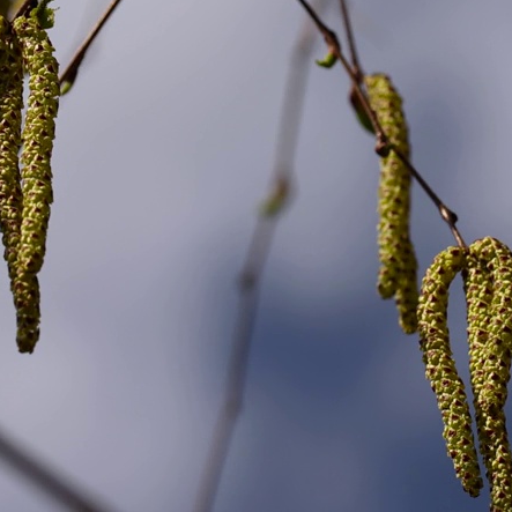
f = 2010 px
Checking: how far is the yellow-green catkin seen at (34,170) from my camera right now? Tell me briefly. Estimated at 31.2 centimetres.
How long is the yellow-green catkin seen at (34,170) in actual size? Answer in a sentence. My estimate is 5.4 centimetres.
